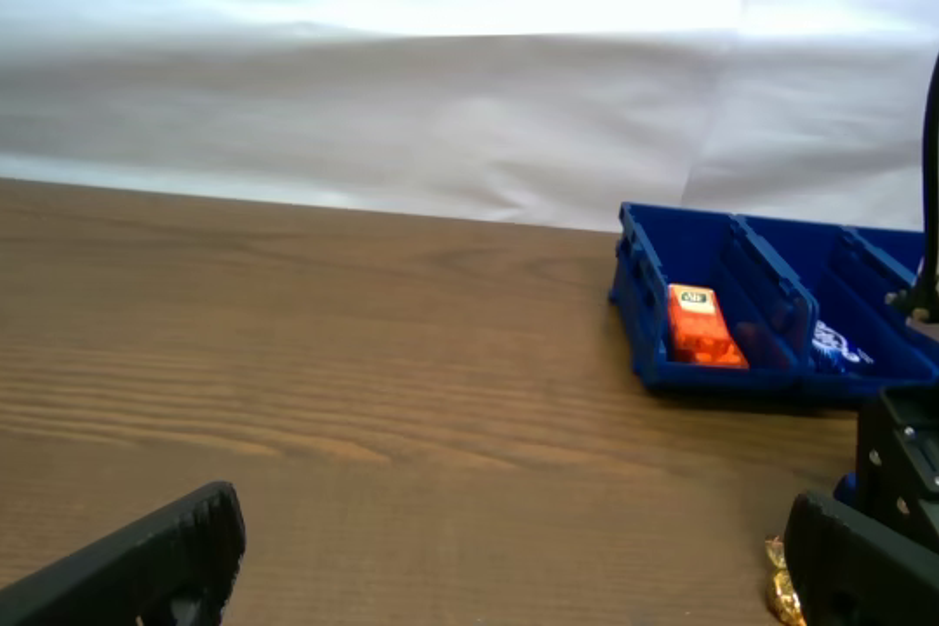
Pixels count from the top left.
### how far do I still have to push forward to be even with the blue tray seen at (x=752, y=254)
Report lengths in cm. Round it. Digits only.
35

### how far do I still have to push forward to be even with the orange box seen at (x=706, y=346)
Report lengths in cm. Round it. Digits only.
28

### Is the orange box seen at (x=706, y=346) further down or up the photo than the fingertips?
Up

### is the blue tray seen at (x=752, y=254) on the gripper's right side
Yes

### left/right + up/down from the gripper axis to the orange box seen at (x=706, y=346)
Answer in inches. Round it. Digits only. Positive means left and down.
-5, 5

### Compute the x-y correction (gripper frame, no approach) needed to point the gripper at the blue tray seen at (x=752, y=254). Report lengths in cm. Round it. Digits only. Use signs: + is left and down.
-17, 8

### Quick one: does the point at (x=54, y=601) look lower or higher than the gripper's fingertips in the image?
Lower

